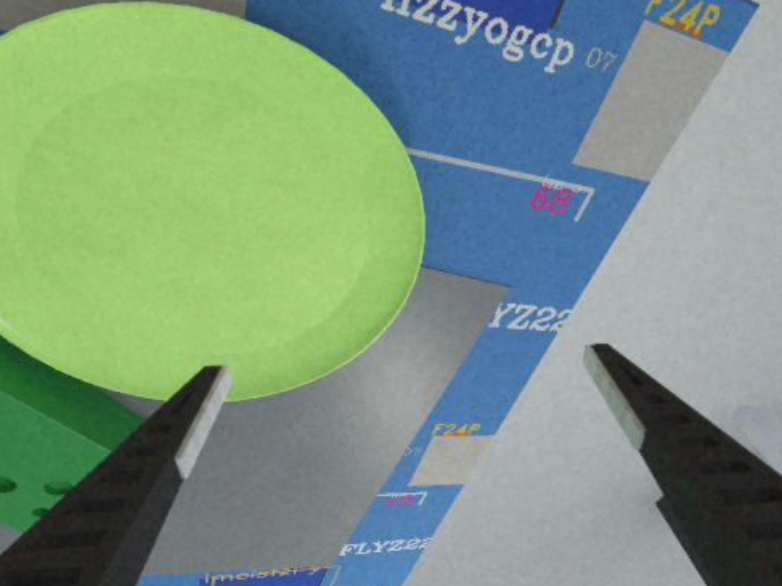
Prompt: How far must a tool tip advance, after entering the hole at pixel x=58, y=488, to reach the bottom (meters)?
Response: 0.004

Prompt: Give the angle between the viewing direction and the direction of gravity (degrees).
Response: 41

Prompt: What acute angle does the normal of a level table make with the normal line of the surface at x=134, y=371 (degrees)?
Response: 23

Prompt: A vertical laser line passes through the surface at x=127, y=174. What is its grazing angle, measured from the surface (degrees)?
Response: 90

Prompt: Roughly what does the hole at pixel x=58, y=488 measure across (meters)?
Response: 0.014

